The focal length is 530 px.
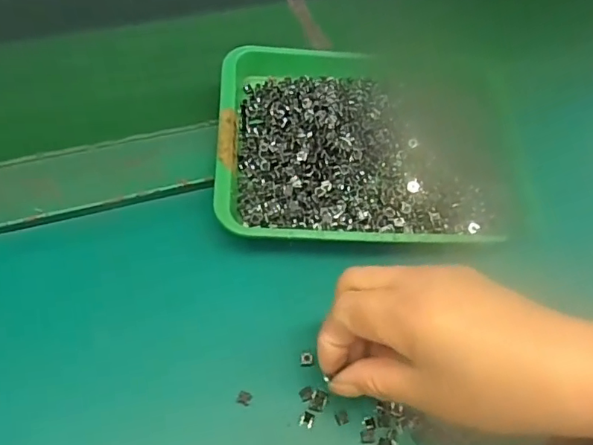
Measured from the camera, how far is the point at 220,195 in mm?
339

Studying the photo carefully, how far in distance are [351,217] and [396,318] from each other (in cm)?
12.8

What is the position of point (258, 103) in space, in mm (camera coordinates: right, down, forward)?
(-28, -89, 401)

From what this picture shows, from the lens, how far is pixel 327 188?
36.3 cm

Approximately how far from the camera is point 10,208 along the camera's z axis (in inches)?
13.54

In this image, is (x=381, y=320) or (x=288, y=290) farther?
(x=288, y=290)

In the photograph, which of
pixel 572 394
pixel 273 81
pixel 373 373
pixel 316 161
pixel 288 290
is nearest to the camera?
pixel 572 394

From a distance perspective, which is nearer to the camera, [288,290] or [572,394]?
[572,394]

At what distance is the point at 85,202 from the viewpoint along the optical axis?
1.167ft

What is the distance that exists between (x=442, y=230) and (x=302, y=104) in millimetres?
134

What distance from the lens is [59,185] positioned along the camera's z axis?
35.6 centimetres

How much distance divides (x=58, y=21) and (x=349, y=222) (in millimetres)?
367

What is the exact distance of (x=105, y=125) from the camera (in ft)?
1.748

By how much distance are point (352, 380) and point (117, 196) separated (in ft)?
0.666

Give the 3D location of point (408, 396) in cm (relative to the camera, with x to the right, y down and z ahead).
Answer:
(5.1, 7.9, 24.2)

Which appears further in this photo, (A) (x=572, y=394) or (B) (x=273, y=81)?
(B) (x=273, y=81)

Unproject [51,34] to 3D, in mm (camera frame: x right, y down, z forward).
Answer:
(-235, -180, 510)

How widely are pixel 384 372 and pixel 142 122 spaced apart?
1.311ft

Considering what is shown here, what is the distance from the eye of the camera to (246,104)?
0.402 metres

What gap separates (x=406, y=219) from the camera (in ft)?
1.177

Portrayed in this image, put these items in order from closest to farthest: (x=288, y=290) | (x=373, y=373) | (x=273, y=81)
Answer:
(x=373, y=373), (x=288, y=290), (x=273, y=81)

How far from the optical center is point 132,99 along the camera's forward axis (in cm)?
54.2
